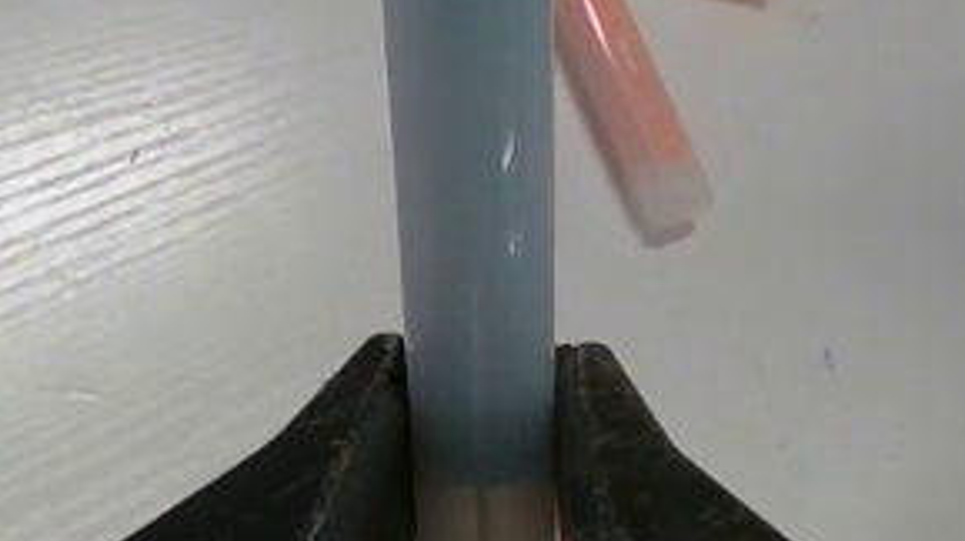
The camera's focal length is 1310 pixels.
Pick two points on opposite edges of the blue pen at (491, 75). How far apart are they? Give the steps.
True size ≈ 1.4 cm
Edges: (389, 75), (552, 75)
Size in pixels = 552 - 389 = 163 px
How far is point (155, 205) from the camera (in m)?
0.29
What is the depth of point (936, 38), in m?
0.48
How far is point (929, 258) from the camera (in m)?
0.43
